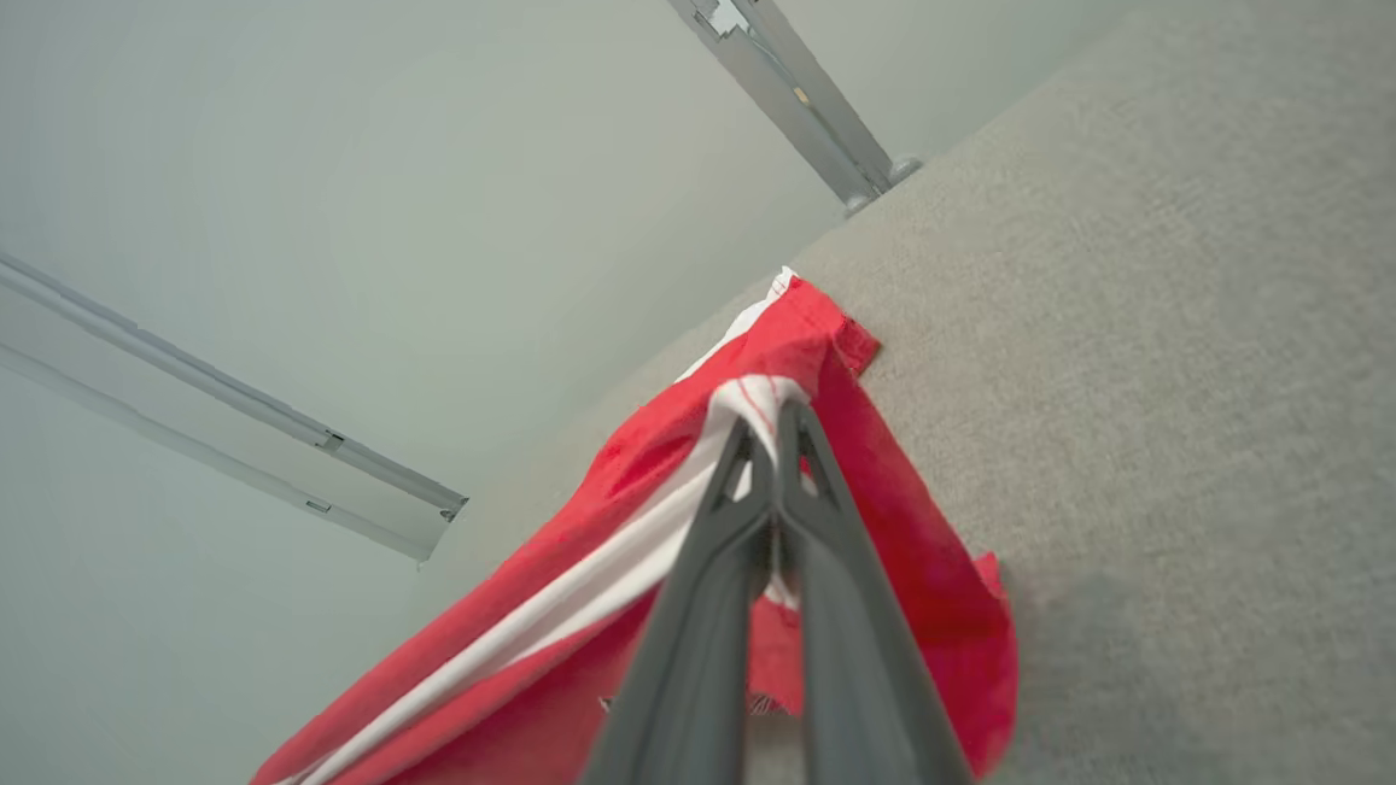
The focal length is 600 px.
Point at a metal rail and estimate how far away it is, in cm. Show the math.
Location: (767, 65)
Edge pixels: (736, 81), (794, 31)
Size in pixels = √((794 − 736)² + (81 − 31)²) = 77 px
Real size ≈ 7.5 cm
Depth = focal length × real size / size in pixels = 600 × 7.5 / 77 = 58.4 cm
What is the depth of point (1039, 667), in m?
0.162
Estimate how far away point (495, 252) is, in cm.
75.9
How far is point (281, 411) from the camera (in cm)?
93.6
